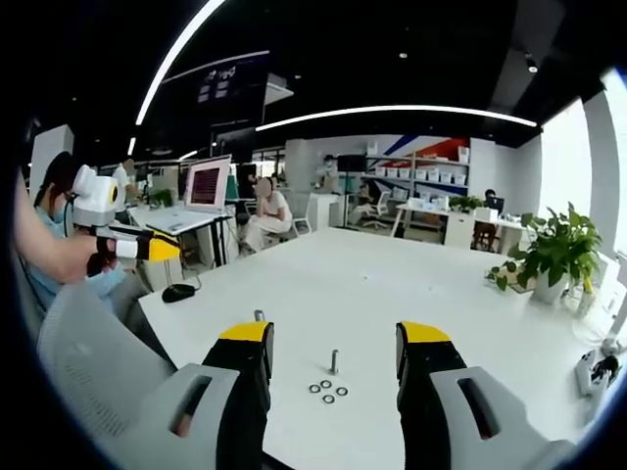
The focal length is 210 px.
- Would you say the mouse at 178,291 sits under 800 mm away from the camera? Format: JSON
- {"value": true}
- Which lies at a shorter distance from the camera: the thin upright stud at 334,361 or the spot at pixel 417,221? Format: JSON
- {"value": "thin upright stud at 334,361"}
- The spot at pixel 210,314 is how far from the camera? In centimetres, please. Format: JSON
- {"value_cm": 42.1}
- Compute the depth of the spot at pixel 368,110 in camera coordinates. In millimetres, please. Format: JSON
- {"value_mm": 3363}
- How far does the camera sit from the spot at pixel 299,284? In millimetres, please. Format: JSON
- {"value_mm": 617}
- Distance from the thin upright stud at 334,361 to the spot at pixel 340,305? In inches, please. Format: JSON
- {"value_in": 9.1}
